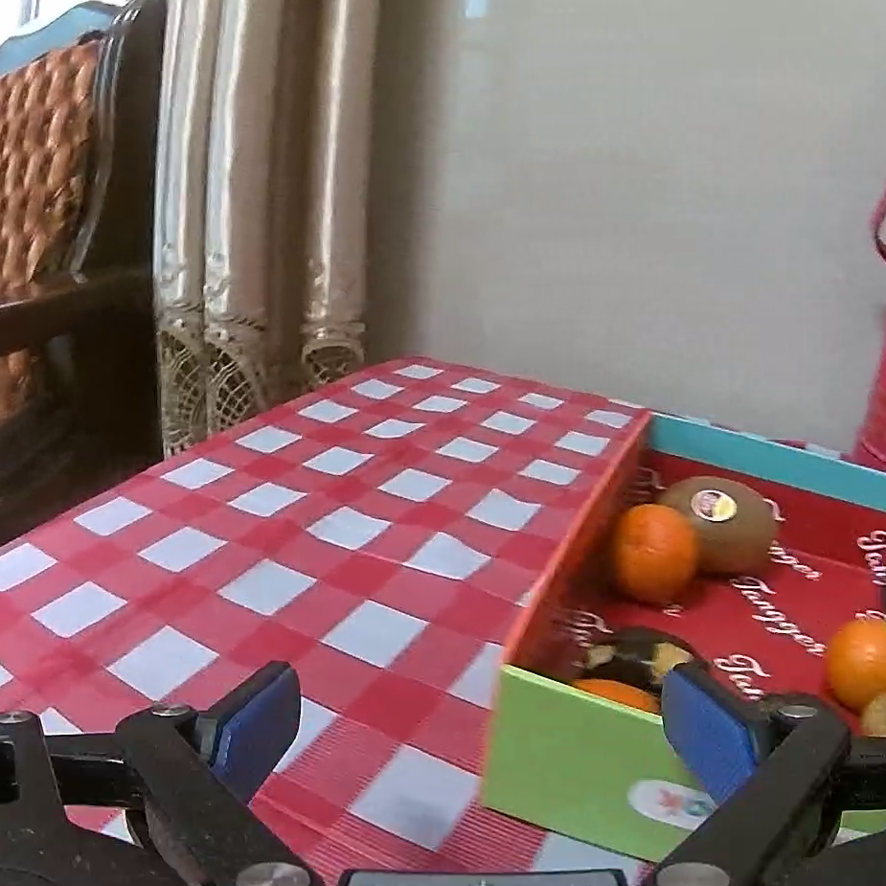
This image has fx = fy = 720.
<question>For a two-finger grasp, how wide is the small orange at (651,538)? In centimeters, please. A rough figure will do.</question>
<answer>Roughly 4 cm</answer>
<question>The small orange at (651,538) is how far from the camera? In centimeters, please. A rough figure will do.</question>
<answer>Roughly 30 cm</answer>
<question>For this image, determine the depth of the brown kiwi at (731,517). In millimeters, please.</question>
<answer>Roughly 319 mm</answer>
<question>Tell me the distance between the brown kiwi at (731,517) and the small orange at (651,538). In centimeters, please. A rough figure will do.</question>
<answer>Roughly 5 cm</answer>
